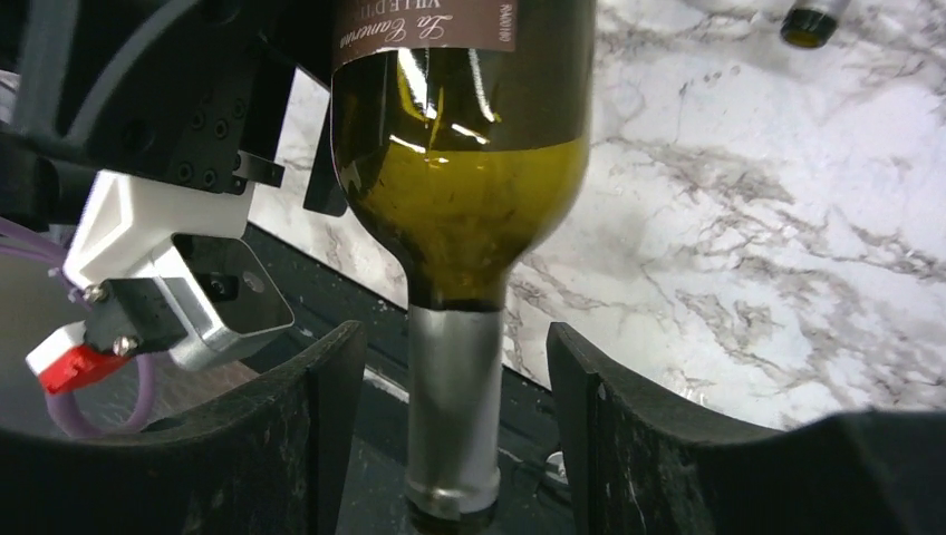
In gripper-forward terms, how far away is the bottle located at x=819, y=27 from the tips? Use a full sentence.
Counting only the direction the gripper points, the bottle located at x=819, y=27 is ahead of the jaw tips by 207 mm.
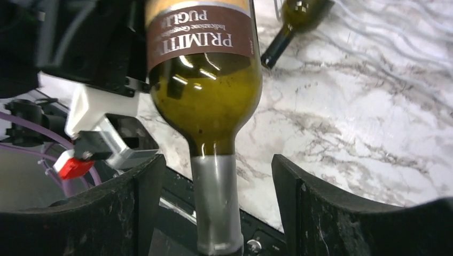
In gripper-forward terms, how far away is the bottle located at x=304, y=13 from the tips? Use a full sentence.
Counting only the direction the gripper points, the bottle located at x=304, y=13 is ahead of the jaw tips by 302 mm.
